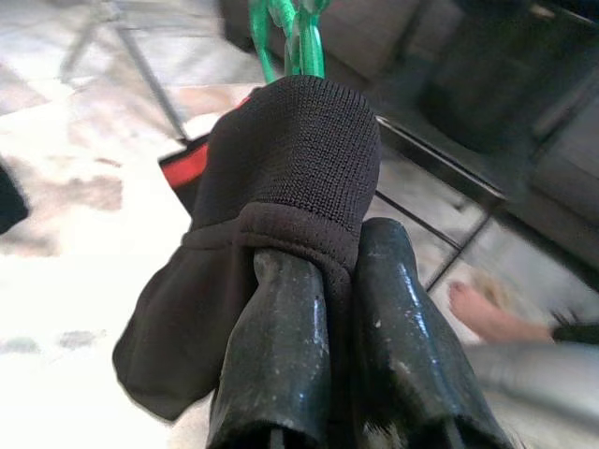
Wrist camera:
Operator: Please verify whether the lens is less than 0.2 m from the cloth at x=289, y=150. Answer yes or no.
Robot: Yes
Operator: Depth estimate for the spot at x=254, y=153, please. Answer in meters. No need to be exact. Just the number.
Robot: 0.10
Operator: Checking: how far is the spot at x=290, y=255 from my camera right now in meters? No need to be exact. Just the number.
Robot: 0.07
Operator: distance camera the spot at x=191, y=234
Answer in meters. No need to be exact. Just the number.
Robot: 0.13
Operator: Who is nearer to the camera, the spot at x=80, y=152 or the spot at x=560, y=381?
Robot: spot at x=560, y=381
